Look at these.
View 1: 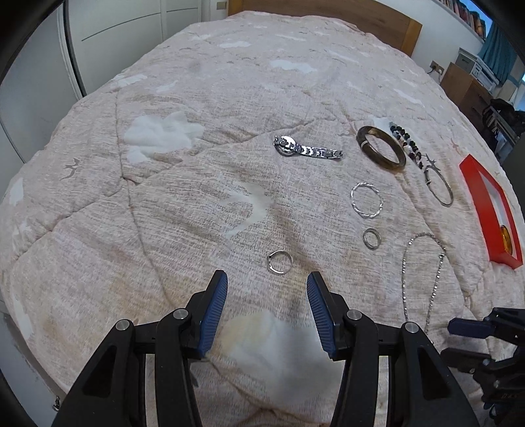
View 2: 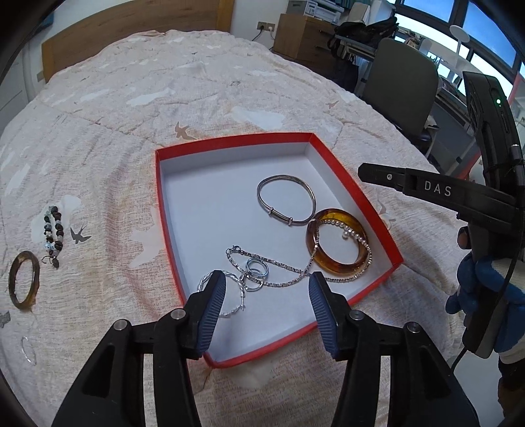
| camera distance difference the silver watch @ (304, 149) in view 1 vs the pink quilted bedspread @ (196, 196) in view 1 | 4.0 centimeters |
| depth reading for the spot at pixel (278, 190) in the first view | 17.8 centimeters |
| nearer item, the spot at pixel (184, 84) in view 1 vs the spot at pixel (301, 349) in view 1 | the spot at pixel (301, 349) in view 1 |
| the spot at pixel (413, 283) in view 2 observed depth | 19.0 centimeters |
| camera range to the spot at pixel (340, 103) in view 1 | 26.4 centimeters |
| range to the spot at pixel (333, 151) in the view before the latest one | 20.6 centimeters |
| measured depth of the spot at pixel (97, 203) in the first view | 15.0 centimeters |
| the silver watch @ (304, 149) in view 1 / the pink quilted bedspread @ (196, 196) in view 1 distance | 12.2 centimeters |
